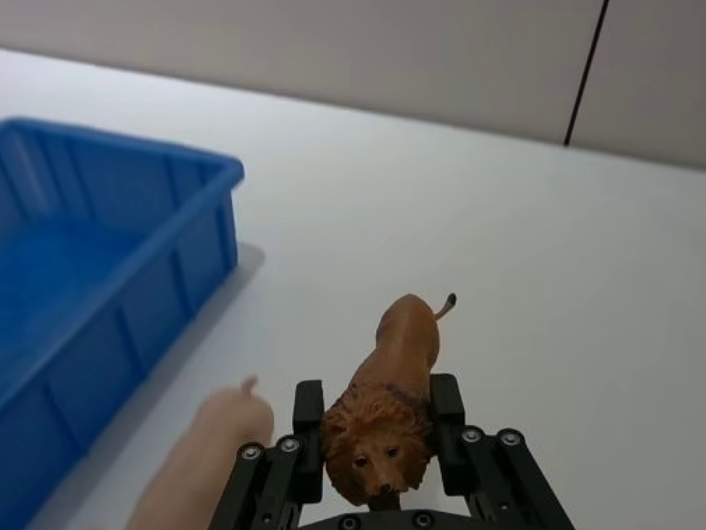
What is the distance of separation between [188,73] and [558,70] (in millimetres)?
385

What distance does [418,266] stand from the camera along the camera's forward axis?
1.203ft

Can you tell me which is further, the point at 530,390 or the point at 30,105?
the point at 30,105

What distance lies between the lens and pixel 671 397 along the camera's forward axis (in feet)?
0.935

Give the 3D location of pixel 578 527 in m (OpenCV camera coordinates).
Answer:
(0.097, 0.114, 0.236)

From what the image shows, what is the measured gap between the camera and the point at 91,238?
37.8 cm

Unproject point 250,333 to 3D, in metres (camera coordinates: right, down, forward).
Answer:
(-0.059, 0.040, 0.321)

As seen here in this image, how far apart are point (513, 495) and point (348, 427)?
0.046 m

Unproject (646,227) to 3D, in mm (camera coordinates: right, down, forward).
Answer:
(214, -28, 396)

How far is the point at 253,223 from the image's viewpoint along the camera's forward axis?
1.323ft

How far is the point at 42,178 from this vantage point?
1.245ft

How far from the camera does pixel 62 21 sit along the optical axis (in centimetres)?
61.4

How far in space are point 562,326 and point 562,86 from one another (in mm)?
252

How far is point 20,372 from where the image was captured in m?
0.204

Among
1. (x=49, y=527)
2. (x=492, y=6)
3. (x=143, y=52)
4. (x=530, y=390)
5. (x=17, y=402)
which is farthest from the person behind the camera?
(x=143, y=52)

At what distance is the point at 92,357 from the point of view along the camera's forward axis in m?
0.245

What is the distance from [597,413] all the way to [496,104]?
31.9 cm

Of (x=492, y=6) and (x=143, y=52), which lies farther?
(x=143, y=52)

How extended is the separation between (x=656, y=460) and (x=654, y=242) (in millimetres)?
178

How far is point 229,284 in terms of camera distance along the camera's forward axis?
352mm

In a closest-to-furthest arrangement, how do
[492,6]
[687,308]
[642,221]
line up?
[687,308]
[642,221]
[492,6]

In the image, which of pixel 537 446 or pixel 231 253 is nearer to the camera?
pixel 537 446

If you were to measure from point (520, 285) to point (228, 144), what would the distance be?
0.943ft
